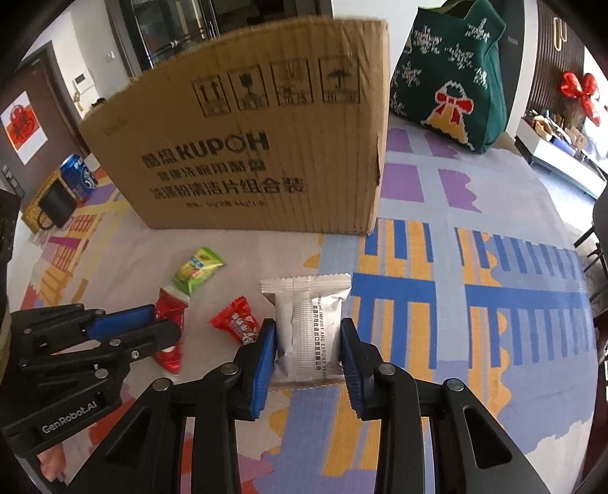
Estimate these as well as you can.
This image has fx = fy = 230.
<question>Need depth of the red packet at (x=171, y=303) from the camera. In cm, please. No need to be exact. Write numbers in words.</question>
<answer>Thirteen centimetres</answer>
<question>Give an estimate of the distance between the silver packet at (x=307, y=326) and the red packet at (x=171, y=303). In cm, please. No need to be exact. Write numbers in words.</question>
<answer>Nine centimetres</answer>
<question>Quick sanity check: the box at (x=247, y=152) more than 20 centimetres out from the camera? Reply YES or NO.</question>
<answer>NO</answer>
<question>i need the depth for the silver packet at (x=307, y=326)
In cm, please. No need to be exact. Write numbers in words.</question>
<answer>Eleven centimetres</answer>
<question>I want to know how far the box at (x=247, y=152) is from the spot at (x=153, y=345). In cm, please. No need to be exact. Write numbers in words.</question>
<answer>Twelve centimetres</answer>
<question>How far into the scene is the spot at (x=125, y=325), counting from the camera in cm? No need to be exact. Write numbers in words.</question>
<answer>Twelve centimetres</answer>
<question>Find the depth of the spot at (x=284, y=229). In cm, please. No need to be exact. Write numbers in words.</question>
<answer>Nineteen centimetres</answer>
